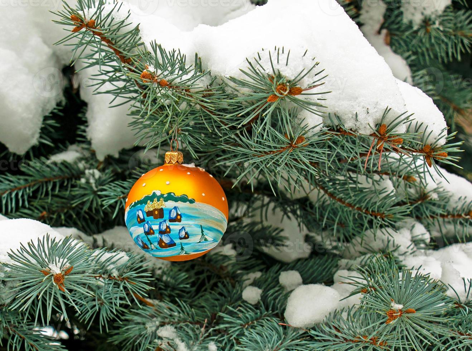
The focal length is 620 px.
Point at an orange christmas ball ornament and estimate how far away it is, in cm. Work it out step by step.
Pixel: (176, 210)
Opposite edges: (131, 187), (222, 234)
Apparent span = sqrt((222 - 131)^2 + (234 - 187)^2) = 102 px
True span ≈ 8.0 cm
Depth = focal length * true span / apparent span = 620 * 8.0 / 102 = 48.6 cm
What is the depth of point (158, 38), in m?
0.498
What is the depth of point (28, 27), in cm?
58.3
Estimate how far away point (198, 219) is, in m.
0.482
